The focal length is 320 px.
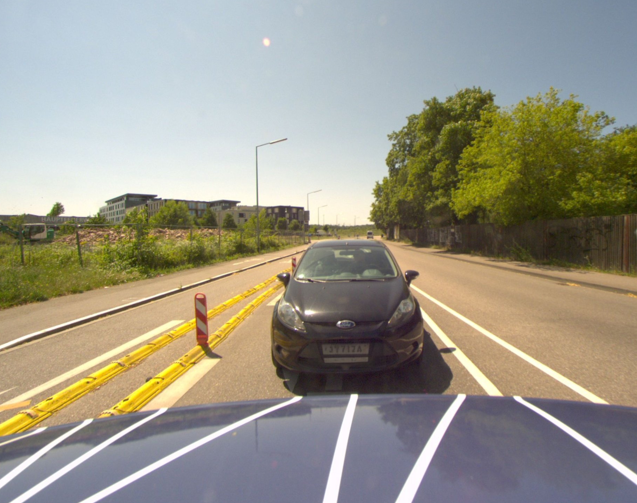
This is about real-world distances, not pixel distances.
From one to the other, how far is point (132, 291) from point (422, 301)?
27.8 ft

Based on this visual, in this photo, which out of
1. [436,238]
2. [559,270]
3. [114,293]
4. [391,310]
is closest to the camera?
[391,310]

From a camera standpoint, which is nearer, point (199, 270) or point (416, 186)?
point (199, 270)

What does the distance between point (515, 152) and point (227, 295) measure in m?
13.7

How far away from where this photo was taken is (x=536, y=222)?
46.7 ft

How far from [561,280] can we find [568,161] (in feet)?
18.7

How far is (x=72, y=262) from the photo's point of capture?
14087mm

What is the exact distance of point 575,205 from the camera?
454 inches

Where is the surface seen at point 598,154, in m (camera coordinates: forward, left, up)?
(11.90, -11.85, 4.10)

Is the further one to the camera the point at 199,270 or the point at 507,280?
the point at 199,270

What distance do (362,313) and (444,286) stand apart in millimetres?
7572

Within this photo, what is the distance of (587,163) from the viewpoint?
13070 mm

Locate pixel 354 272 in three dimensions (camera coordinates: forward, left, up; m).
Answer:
(4.92, -0.60, -0.31)

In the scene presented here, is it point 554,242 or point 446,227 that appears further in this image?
point 446,227

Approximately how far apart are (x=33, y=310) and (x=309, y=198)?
46.7 metres

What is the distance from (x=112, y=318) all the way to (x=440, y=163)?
2182 centimetres

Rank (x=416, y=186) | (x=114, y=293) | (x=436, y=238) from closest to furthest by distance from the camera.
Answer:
(x=114, y=293) → (x=416, y=186) → (x=436, y=238)

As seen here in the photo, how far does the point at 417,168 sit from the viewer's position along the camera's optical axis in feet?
77.0

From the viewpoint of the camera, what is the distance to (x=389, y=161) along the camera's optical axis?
111ft

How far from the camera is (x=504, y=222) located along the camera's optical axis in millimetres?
16258

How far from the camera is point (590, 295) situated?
800 cm

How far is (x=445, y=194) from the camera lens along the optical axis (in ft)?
70.5

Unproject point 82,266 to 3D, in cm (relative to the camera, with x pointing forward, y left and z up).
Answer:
(1394, 921, -57)
